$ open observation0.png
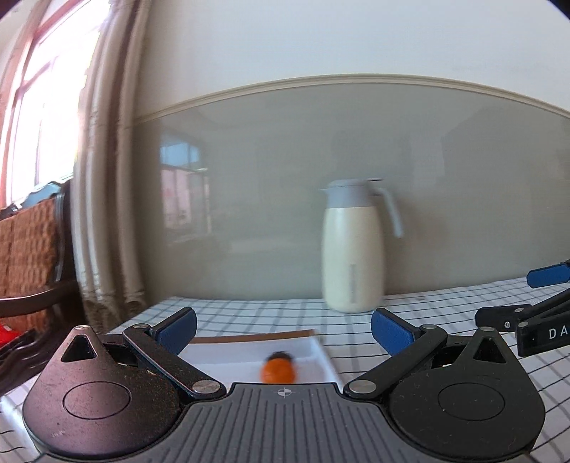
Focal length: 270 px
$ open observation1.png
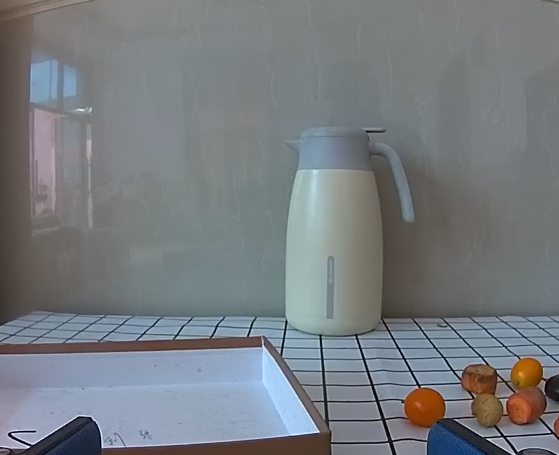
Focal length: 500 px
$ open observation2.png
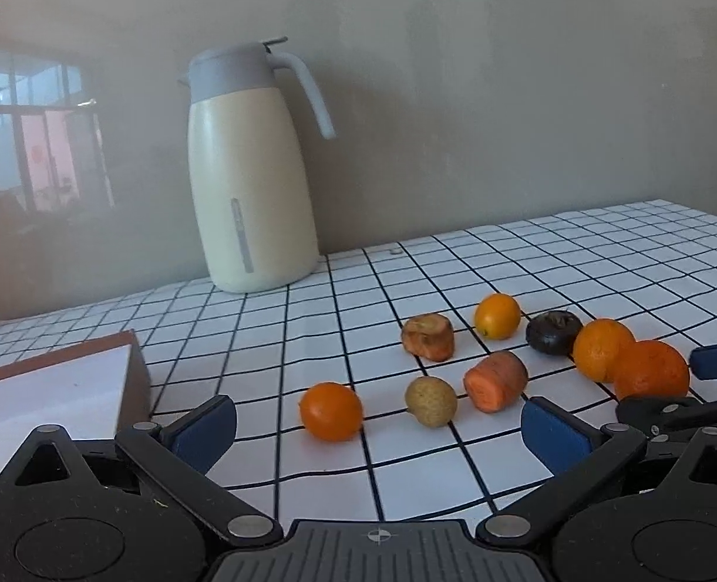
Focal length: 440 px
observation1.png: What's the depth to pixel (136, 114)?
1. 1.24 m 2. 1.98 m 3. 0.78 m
3. 0.78 m
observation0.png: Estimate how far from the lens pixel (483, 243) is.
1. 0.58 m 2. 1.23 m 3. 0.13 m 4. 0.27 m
1. 0.58 m
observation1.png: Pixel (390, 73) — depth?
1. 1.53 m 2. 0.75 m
2. 0.75 m
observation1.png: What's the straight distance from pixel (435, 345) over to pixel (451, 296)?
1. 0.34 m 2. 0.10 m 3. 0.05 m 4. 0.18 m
4. 0.18 m
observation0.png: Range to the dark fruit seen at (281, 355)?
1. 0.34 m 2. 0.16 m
1. 0.34 m
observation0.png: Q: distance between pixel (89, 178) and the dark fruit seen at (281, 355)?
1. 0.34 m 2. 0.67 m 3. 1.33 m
2. 0.67 m
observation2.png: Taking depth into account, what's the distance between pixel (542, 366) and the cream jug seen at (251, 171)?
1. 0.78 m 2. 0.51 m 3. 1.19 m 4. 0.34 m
4. 0.34 m
